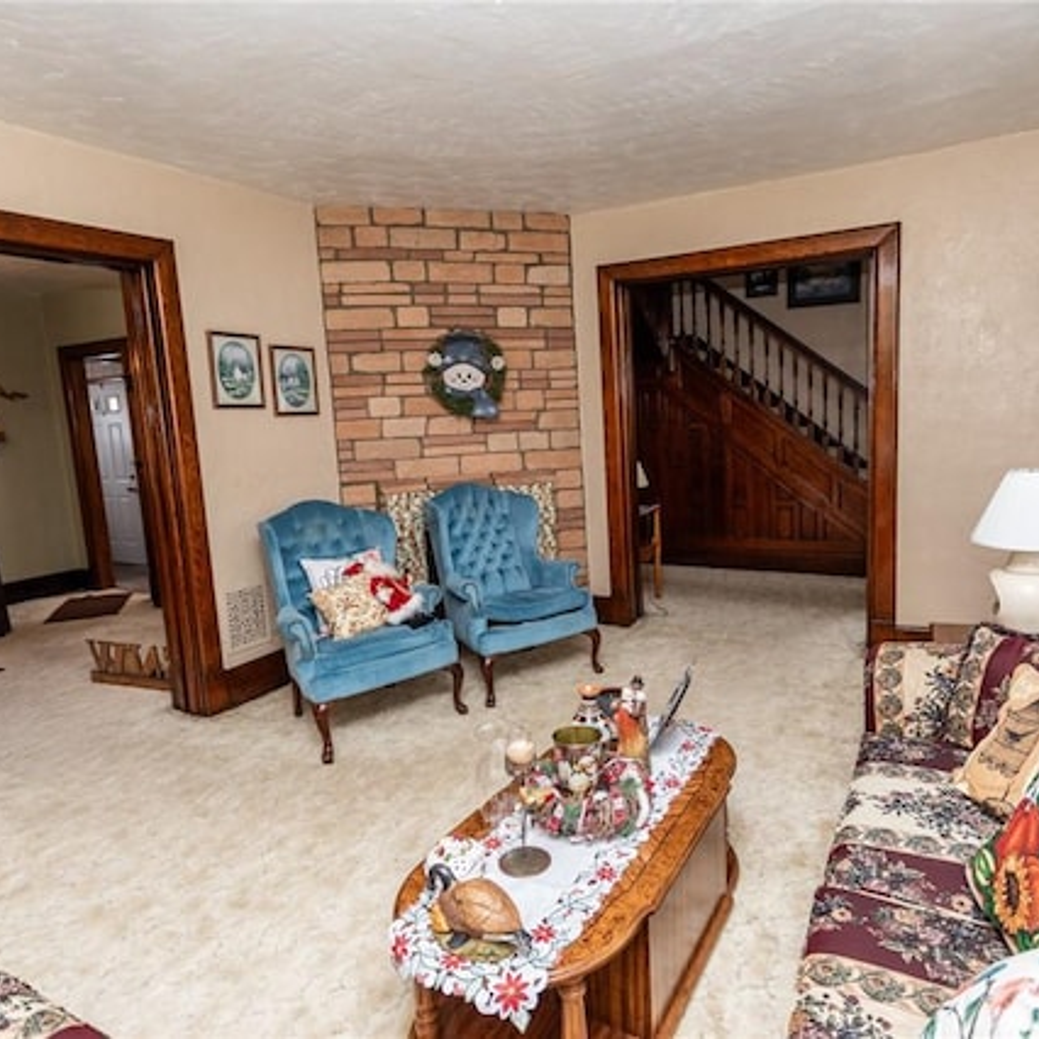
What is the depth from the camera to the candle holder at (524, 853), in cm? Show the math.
Edge pixels: (525, 737), (524, 878)
True size across the line of sight ≈ 32.1 cm
Apparent size = sqrt((525 - 524)^2 + (878 - 737)^2) = 141 px
Focal length ≈ 740 px
Depth = focal length * true size / apparent size = 740 * 32.1 / 141 = 168.5 cm
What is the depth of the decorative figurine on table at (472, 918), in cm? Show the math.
Edge pixels: (434, 935), (530, 935)
True size across the line of sight ≈ 17.6 cm
Apparent size = 530 - 434 = 96 px
Depth = focal length * true size / apparent size = 740 * 17.6 / 96 = 135.7 cm
